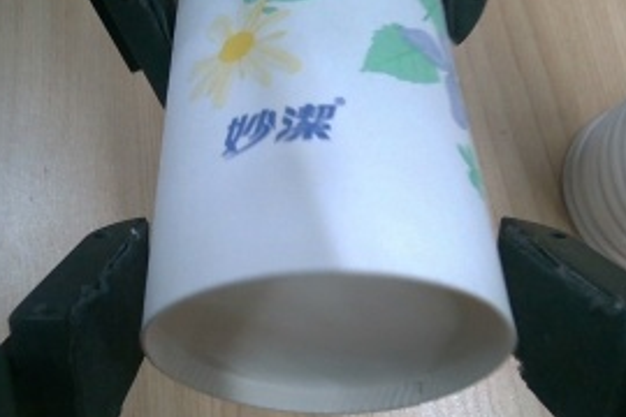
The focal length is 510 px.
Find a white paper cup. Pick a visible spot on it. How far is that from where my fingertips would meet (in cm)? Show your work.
Where the fingertips would meet: at (317, 249), depth ≈ 11.2 cm
White paper cup: at (344, 86), depth ≈ 6.5 cm
Ahead = object depth − fingertip depth = 6.5 − 11.2 = -4.7 cm
Right of the fingertips ≈ 0.0 cm
Down from the fingertips ≈ -2.4 cm
Straight-line distance = √(ahead² + right² + down²) = √((-4.7)² + 0.0² + (-2.4)²) = 5.3 cm
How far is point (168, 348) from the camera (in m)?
0.081
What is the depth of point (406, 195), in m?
0.063
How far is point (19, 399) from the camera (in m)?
0.066
